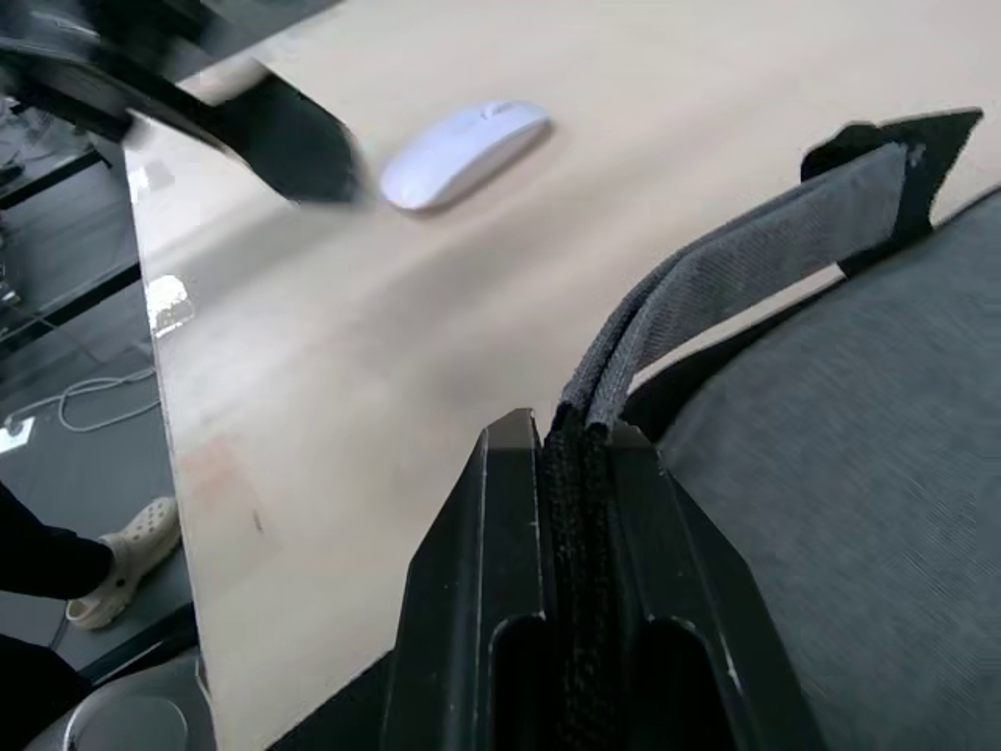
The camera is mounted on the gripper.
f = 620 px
Between the grey fabric at pixel [835, 446] and the mouse, which is at greater depth?
mouse
